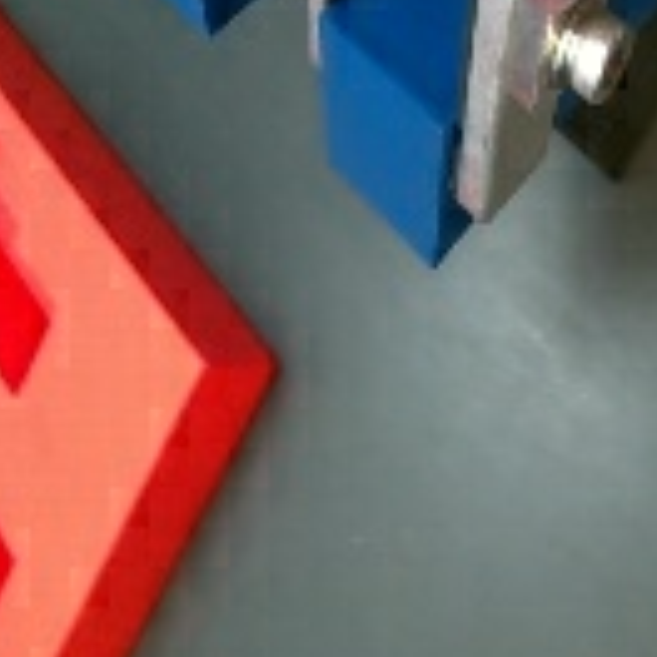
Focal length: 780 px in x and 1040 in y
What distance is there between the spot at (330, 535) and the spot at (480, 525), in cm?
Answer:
5.9
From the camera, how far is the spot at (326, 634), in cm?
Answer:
30.5
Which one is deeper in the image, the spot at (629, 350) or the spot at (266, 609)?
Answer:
spot at (266, 609)
